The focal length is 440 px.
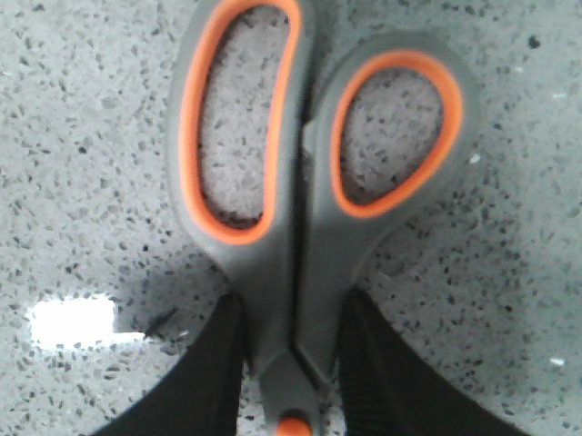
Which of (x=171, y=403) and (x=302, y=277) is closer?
(x=171, y=403)

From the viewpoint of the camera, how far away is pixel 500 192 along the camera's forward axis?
125 millimetres

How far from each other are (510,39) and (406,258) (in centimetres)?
6.7

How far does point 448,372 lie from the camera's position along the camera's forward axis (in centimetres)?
12.9

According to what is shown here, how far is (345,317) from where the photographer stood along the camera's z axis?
0.325 feet

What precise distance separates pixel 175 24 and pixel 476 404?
11.4cm

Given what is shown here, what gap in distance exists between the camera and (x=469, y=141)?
0.392ft

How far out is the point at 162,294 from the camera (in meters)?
0.127

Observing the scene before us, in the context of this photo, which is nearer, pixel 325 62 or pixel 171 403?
pixel 171 403

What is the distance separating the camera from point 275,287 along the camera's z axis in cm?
11.6

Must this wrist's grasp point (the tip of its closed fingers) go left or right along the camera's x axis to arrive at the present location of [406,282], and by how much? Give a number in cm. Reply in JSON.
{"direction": "right", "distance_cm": 3.1}

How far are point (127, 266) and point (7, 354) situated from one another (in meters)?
0.043

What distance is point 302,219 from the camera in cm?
12.1

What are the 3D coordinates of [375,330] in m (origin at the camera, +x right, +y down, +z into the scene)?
(0.017, 0.025, 0.092)

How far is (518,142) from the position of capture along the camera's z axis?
125mm

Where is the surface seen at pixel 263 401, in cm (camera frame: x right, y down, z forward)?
(-0.8, 5.2, 12.0)

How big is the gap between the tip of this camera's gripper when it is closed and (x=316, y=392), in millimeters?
18

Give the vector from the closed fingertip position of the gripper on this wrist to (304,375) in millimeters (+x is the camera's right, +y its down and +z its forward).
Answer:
(2, 12, 0)

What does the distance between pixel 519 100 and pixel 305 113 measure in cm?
6.0

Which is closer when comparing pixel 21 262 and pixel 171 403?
pixel 171 403

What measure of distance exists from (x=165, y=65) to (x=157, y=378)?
3.48 inches

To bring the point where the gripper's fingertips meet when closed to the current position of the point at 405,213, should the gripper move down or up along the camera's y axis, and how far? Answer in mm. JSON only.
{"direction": "up", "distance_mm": 30}

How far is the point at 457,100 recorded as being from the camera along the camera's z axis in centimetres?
11.8

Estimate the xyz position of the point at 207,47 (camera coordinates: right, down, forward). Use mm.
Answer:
(-23, -43, 119)
